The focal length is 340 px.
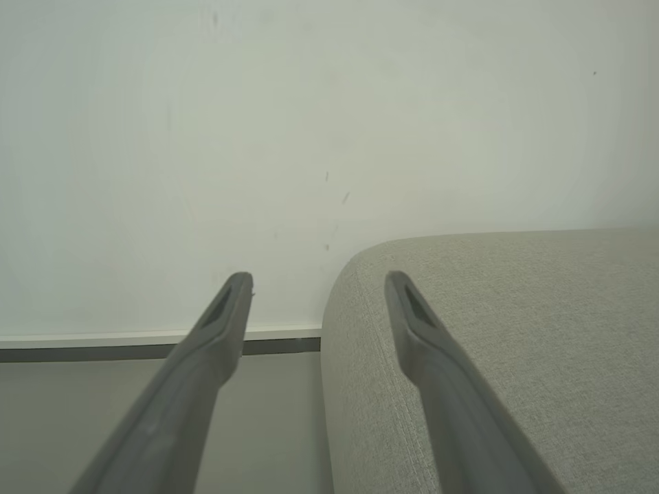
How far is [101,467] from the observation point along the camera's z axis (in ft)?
0.171

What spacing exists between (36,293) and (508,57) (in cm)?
87.8

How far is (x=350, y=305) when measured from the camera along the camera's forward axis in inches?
14.66

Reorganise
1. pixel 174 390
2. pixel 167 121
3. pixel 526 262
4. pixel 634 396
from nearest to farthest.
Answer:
pixel 174 390, pixel 634 396, pixel 526 262, pixel 167 121

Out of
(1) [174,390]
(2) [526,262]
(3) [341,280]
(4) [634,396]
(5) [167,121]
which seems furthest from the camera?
(5) [167,121]

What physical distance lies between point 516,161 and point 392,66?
10.10 inches

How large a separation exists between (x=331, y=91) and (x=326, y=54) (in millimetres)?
47

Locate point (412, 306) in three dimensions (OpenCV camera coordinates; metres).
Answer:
(0.023, 0.017, 0.093)

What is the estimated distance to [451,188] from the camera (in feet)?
1.906

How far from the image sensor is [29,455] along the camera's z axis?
49.0cm

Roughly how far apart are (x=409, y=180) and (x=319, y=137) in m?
0.162

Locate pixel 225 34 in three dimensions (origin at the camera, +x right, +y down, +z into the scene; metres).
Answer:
(-0.139, -0.282, 0.466)

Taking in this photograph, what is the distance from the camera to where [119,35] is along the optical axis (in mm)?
455

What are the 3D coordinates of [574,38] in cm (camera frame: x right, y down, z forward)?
(35.3, -30.0, 49.4)

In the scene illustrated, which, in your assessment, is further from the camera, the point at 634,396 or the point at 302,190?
the point at 302,190

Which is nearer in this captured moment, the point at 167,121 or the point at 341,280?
the point at 341,280

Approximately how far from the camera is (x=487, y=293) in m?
0.314

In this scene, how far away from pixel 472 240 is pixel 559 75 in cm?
30.9

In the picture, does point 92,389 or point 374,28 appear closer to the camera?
point 374,28

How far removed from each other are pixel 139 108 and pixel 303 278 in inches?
14.43

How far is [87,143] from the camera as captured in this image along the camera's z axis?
507mm

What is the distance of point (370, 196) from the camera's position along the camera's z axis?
1.891 ft

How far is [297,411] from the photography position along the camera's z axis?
22.80 inches
